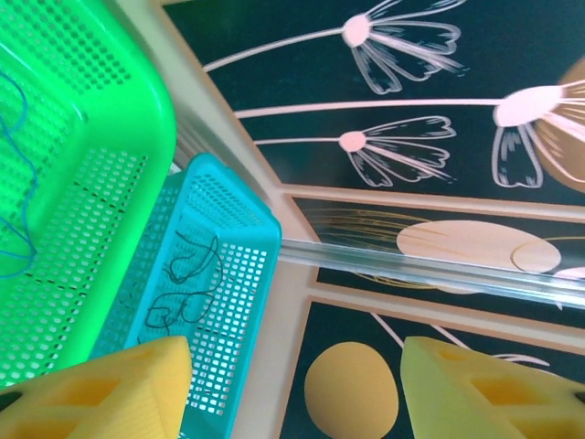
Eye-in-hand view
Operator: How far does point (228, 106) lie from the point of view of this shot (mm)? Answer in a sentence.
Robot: Point (228, 106) has a depth from the camera of 419 millimeters.
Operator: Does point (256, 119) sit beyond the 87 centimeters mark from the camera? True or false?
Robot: False
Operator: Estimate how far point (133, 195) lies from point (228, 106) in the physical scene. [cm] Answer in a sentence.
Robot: distance from point (228, 106) to point (133, 195) is roughly 15.5 centimeters
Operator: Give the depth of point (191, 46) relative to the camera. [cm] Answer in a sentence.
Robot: In this image, the depth of point (191, 46) is roughly 34.5 centimeters.
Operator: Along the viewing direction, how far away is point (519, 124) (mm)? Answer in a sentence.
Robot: Seen from the camera, point (519, 124) lies at a depth of 327 millimeters.
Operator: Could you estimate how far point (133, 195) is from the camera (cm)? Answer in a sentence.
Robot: Measured from the camera, point (133, 195) is 33.8 centimeters away.
